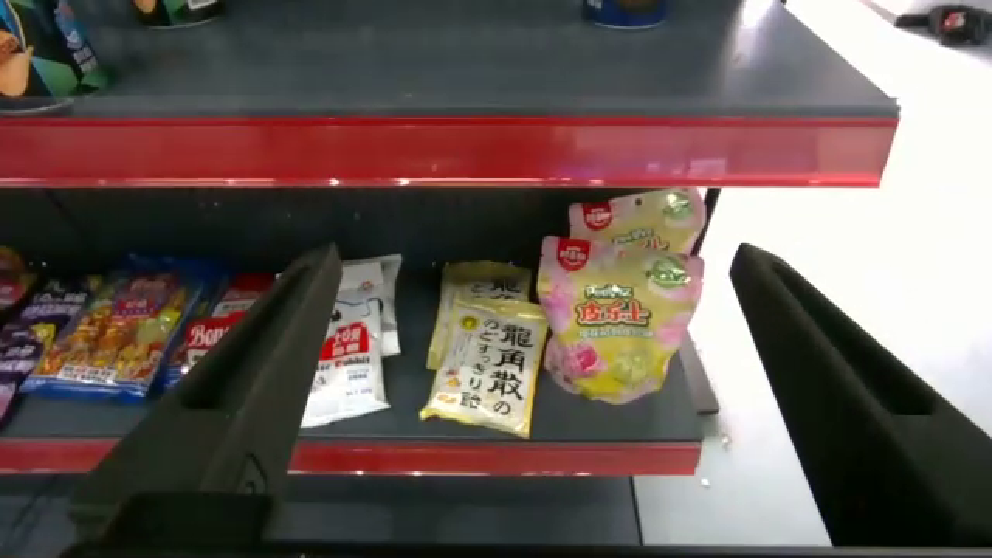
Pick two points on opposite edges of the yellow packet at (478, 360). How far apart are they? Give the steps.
Actual size ≈ 11.8 cm
Opposite edges: (445, 355), (536, 371)
Apparent size = √((536 − 445)² + (371 − 355)²) = 92 px
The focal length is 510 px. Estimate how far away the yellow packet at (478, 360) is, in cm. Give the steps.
Depth = focal length × actual size ÷ apparent size = 510 × 11.8 ÷ 92 = 65.4 cm
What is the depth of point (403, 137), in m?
0.298
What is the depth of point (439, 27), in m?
0.403
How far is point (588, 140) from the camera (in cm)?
29.8
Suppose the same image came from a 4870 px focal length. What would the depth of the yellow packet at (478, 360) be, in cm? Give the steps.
Depth = focal length × actual size ÷ apparent size = 4870 × 11.8 ÷ 92 = 624.6 cm
